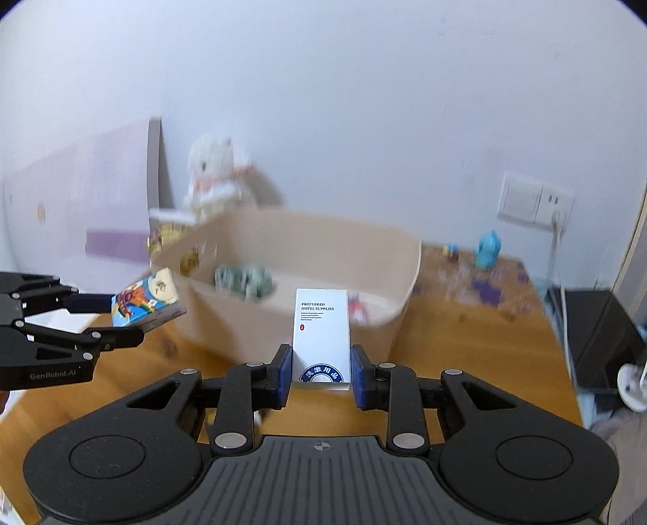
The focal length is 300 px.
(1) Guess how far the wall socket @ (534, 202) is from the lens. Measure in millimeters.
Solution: about 487 mm
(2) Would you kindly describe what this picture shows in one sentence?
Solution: A black gripper holds a small white and blue box in front of a beige bin on a wooden table, while another gripper at the left holds a colourful packet and a white plush toy sits behind the bin.
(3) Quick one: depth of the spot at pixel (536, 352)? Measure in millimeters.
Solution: about 342 mm
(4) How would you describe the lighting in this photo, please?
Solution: Bright and fairly even
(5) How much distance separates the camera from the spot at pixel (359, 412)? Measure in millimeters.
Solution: about 291 mm
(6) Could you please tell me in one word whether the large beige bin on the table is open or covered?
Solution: Open
